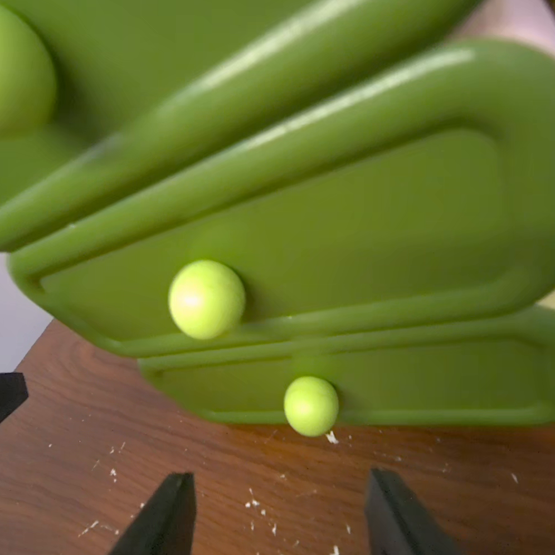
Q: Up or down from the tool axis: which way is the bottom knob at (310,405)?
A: down
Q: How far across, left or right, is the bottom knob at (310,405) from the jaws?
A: right by 1.9 cm
